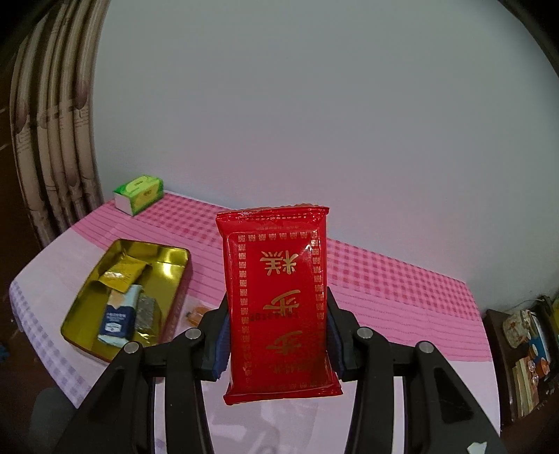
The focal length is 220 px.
Question: Which is closest to the camera between the red snack packet near (278, 304) and the spot at (186, 184)?
Answer: red snack packet near (278, 304)

Question: Which is closer to where the photo was taken from, the spot at (283, 268) or the spot at (399, 391)?
Answer: spot at (283, 268)

Question: I need to know: is the spot at (162, 207) over 70cm from the camera?
Answer: No

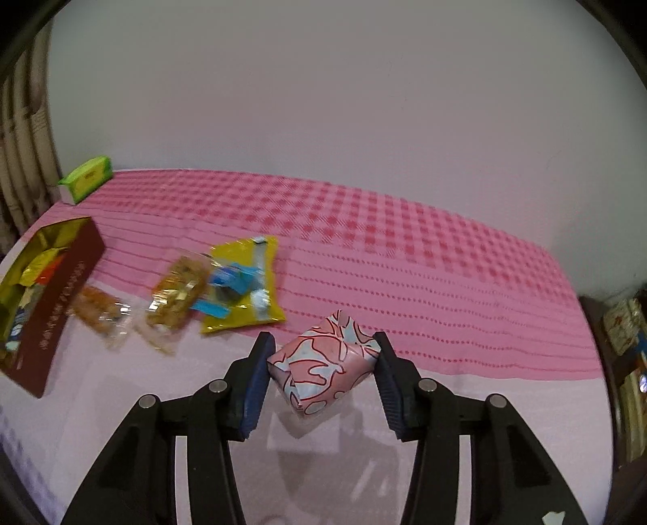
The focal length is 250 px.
Question: Which is closest to the camera between the spot at (299, 222) and the pink patterned packet near (324, 364)?
Answer: pink patterned packet near (324, 364)

Question: Which is closer to where the photo was taken from, the spot at (130, 315) or the spot at (247, 464)?
Answer: spot at (247, 464)

Question: I need to know: is the spot at (358, 372) over 6.7cm from the camera?
Answer: Yes

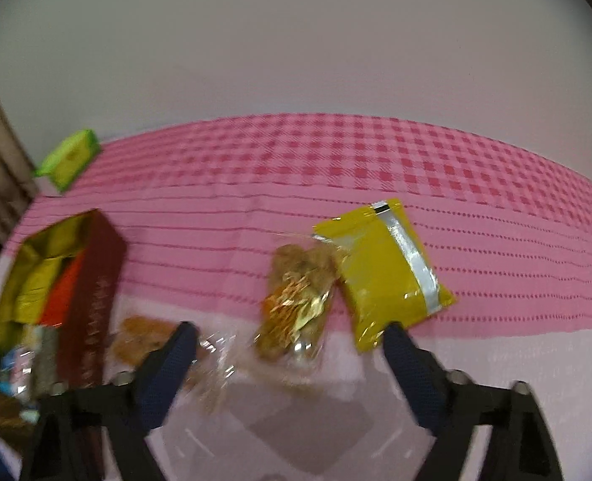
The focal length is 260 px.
Question: Which is closest to the camera between the yellow foil packet near (387, 262) and the spot at (232, 263)?
Answer: yellow foil packet near (387, 262)

Question: Which is closer to where the photo was taken from, the spot at (323, 315) or the spot at (510, 247)?
Answer: spot at (323, 315)

Question: I need to know: is the spot at (355, 128) over 17cm from the camera?
Answer: Yes

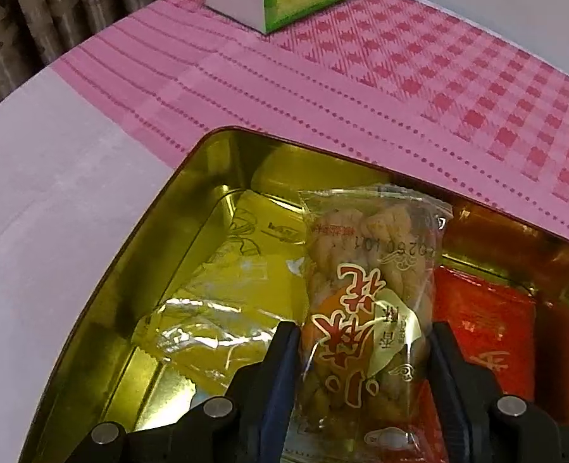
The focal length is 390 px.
Question: Which is closest to the camera between the spot at (528, 253) and the open tin near (67, 346)?
Answer: open tin near (67, 346)

Question: Which is closer to where the photo was taken from, the spot at (412, 221) or the spot at (193, 102)?
Answer: spot at (412, 221)

Question: I need to know: is the spot at (554, 108) over 10cm from the camera?
Answer: Yes

